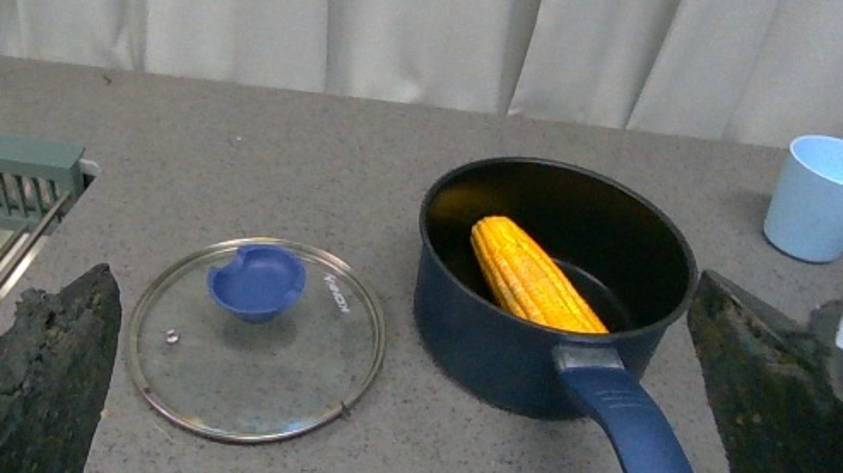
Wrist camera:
1. I want to know how far the pot is from the camera.
[a] 0.268 m [b] 0.478 m
b
2. From this photo, how wide is the lid located at (236, 378)?
[a] 0.307 m [b] 0.166 m
b
3. The lid located at (236, 378) is how far from the camera?
[a] 0.422 m [b] 0.204 m [c] 1.808 m [d] 0.874 m
a
